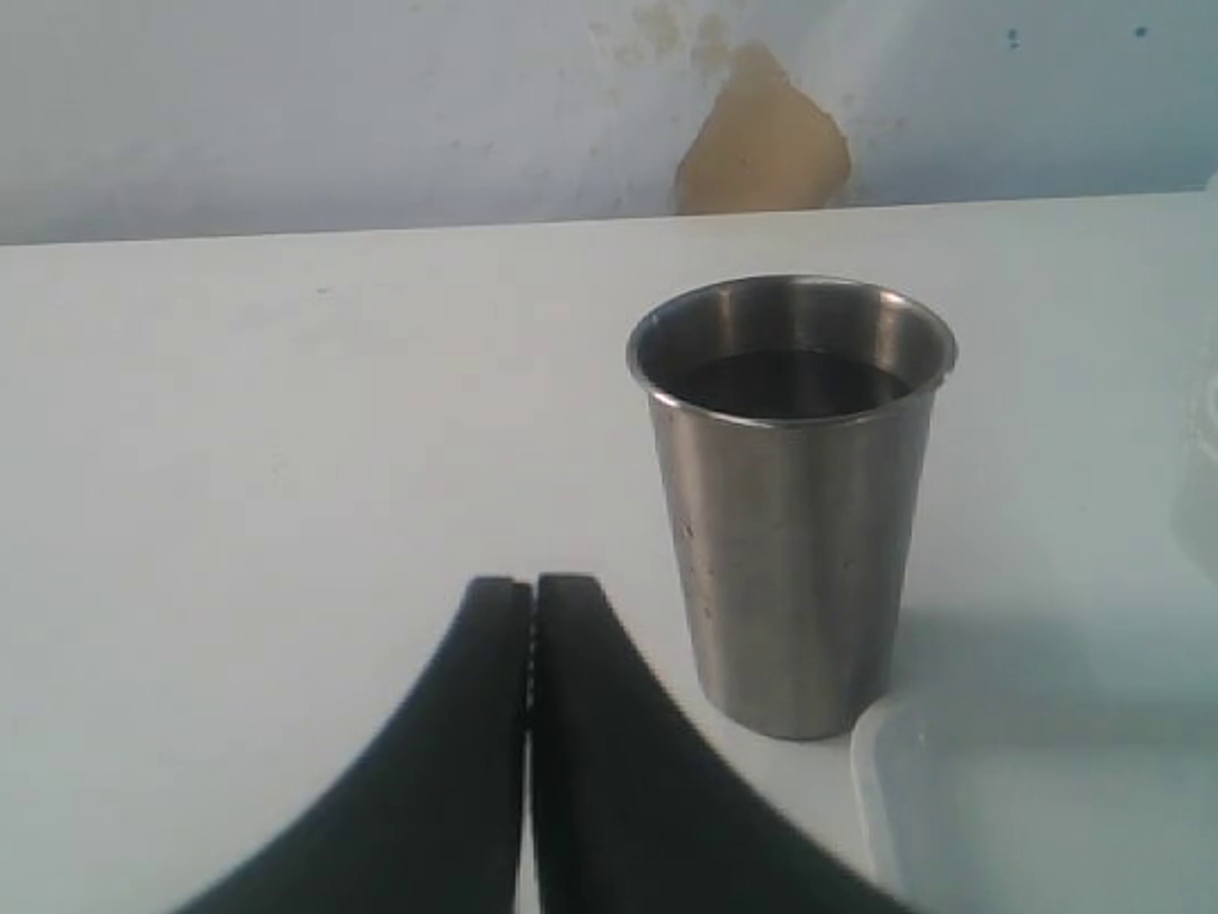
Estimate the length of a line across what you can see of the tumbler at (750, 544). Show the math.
Real size ≈ 13.9 cm
Opposite edges: (716, 704), (808, 277)
Size in the image = sqrt((808 - 716)^2 + (704 - 277)^2) = 437 px
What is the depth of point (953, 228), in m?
0.678
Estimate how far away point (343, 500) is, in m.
0.487
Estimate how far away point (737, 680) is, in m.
0.345
